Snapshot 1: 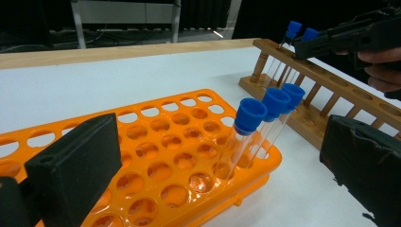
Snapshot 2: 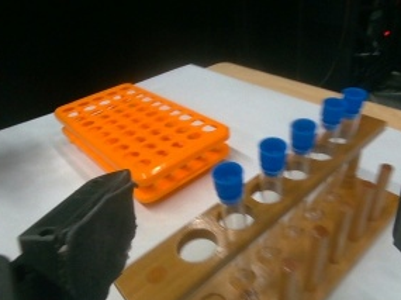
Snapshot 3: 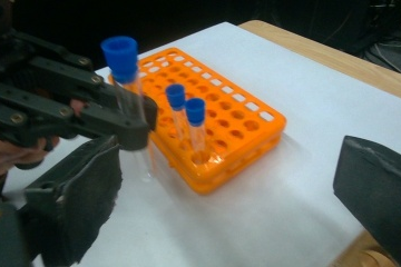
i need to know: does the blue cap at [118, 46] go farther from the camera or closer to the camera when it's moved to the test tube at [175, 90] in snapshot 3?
farther
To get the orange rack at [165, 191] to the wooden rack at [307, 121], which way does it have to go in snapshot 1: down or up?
up
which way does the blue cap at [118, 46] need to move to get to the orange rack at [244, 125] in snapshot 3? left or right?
right
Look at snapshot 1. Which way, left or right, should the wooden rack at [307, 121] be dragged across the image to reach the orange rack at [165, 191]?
left
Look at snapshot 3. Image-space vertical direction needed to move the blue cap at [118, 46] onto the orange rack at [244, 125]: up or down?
down
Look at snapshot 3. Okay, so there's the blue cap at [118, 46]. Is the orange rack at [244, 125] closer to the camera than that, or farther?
farther
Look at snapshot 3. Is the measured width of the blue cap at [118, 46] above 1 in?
no
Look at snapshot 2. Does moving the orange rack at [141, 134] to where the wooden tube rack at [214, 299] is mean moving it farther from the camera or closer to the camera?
closer
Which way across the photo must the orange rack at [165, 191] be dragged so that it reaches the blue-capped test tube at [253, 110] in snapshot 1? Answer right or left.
right
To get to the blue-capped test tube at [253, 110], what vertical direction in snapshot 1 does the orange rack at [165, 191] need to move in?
up
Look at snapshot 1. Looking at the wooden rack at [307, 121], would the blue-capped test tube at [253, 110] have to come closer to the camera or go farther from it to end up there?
farther
